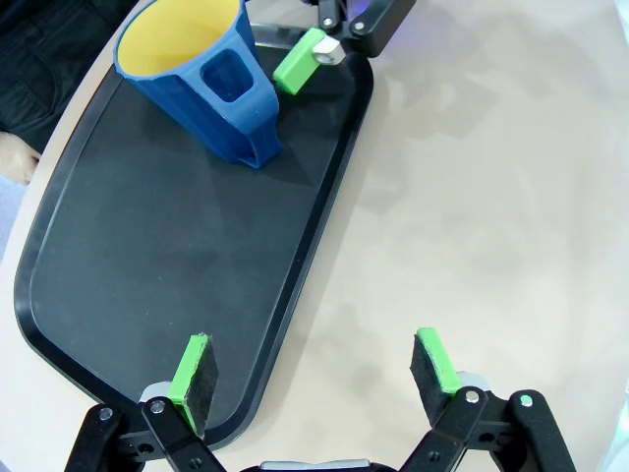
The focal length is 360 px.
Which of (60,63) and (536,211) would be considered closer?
(536,211)

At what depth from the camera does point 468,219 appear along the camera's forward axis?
0.772 ft

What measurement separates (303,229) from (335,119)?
3.53 inches

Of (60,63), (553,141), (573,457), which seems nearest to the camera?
(573,457)

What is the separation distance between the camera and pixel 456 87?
0.851 ft

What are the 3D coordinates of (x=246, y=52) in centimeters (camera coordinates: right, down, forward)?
(-3.3, -9.5, 15.9)

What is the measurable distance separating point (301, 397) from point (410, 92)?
24.3 cm

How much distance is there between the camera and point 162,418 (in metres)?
0.09

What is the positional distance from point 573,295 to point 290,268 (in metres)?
0.21

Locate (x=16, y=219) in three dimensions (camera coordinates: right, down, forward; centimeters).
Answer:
(-32.6, -2.4, 29.3)

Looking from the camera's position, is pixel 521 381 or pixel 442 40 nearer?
pixel 521 381

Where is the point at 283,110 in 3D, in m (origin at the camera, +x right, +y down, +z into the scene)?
(-0.023, -0.104, 0.268)

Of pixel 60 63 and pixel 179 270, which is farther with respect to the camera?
pixel 60 63

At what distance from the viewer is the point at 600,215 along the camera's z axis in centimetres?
22.1

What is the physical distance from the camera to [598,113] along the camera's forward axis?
0.784 feet

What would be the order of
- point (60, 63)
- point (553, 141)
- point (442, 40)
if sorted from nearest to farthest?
point (553, 141) → point (442, 40) → point (60, 63)

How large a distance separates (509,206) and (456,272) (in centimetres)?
6.6

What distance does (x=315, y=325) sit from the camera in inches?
9.17

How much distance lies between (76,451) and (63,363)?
22.6 cm

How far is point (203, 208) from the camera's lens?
0.845 ft

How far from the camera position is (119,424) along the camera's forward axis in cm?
8.6

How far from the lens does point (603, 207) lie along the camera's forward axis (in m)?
0.22

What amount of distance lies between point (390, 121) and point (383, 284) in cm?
12.4
